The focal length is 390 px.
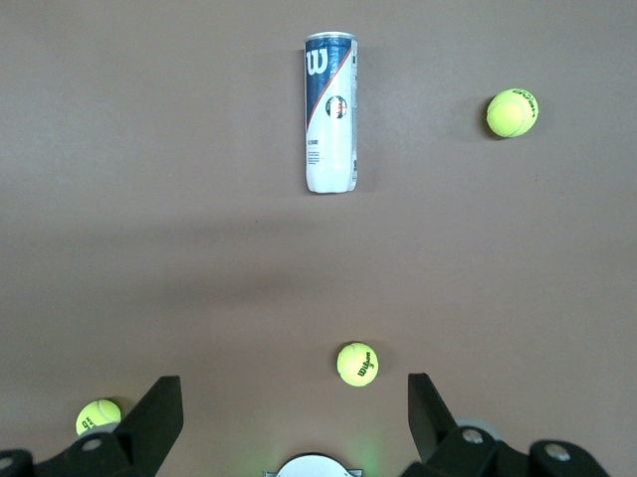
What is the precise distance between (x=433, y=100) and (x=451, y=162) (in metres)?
0.098

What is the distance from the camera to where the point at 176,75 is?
57.5cm

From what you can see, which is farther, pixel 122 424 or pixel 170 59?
pixel 170 59

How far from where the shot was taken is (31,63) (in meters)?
0.573

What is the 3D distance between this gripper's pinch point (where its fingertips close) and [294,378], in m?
0.553

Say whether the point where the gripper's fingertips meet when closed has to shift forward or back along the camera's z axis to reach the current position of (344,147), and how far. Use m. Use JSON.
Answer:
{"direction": "forward", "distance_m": 0.367}

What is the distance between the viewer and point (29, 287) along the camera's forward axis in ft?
2.134

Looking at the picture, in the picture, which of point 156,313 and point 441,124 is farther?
point 156,313

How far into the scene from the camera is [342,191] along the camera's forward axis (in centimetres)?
55.1

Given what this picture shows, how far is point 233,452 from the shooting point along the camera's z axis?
2.358 feet

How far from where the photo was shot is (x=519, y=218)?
24.27 inches

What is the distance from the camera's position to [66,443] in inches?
28.22

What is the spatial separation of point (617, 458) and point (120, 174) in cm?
101.4

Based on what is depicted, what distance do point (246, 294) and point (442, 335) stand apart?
1.126 ft

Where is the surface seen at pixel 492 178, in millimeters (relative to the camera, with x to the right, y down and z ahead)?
(270, -97, 604)

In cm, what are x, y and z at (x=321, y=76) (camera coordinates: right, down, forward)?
(0.2, -21.8, 51.0)

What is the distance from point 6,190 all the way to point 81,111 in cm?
18.3

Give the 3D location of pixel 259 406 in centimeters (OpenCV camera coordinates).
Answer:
(-11.2, 30.4, 69.7)

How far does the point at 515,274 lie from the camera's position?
0.637 m

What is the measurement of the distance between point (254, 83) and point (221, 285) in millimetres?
327

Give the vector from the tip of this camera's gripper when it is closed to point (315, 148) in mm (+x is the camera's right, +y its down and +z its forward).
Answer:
(3, -187, 371)

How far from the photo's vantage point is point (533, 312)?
652 mm

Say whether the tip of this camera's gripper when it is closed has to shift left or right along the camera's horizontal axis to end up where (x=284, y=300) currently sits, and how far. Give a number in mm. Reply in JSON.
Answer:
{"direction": "left", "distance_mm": 51}

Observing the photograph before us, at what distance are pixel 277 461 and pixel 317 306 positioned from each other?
0.323 metres

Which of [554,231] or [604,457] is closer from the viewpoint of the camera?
[554,231]

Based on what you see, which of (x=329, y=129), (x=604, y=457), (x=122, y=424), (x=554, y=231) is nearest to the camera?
(x=122, y=424)

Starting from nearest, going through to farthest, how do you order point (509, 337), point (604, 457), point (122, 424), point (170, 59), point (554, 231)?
point (122, 424) → point (170, 59) → point (554, 231) → point (509, 337) → point (604, 457)
